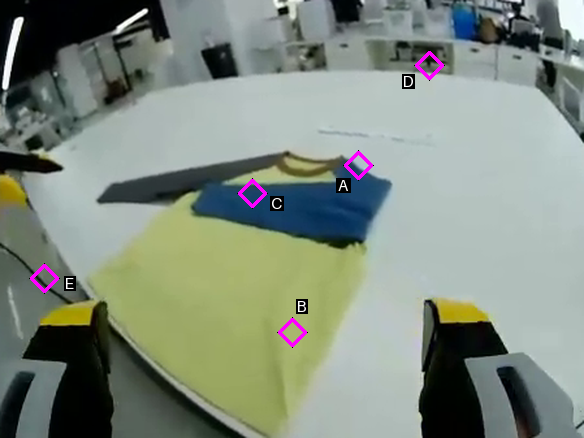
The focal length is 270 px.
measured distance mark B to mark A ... 0.327 metres
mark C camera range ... 0.476 metres
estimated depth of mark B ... 0.274 metres
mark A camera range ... 0.490 metres
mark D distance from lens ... 3.339 metres
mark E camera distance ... 0.370 metres
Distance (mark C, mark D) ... 4.236 metres
